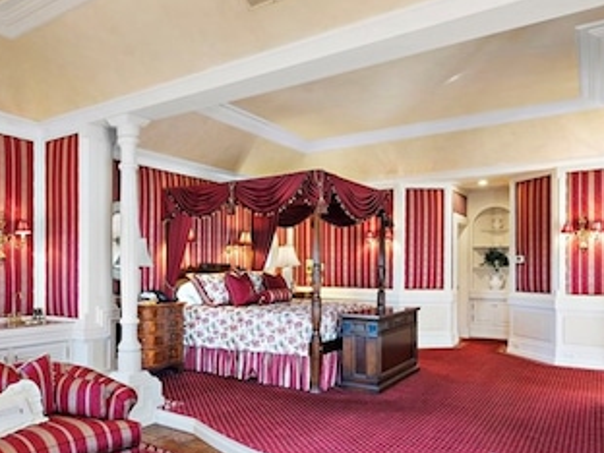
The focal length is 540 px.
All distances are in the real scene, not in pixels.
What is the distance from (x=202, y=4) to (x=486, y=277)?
27.6ft

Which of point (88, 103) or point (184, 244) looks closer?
point (88, 103)

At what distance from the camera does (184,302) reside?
21.9ft

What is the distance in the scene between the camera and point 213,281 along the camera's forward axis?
6817 mm

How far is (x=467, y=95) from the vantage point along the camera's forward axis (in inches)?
282

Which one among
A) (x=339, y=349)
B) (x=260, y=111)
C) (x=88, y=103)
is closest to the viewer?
(x=88, y=103)

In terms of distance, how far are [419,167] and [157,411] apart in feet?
19.5

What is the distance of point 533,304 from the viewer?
28.0 ft

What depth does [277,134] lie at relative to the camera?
26.8ft

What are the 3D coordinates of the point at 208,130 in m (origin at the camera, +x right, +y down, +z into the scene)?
(-1.30, -1.26, 7.18)

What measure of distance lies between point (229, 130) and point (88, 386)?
4853 millimetres

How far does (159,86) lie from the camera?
4316 mm

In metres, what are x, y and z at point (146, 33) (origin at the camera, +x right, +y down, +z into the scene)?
(-1.19, -1.43, 4.01)

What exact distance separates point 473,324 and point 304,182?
20.7ft

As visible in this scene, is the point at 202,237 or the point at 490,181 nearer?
the point at 202,237

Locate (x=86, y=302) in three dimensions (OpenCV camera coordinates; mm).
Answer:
(-2072, 731, 4828)

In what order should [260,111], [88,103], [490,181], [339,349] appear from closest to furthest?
[88,103]
[339,349]
[260,111]
[490,181]

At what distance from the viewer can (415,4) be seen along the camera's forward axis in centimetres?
333

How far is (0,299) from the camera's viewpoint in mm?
4818

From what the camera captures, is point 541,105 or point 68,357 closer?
point 68,357

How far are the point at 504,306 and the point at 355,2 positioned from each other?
8070 mm

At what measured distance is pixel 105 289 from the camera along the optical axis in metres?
4.95

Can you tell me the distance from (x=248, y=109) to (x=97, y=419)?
485 cm
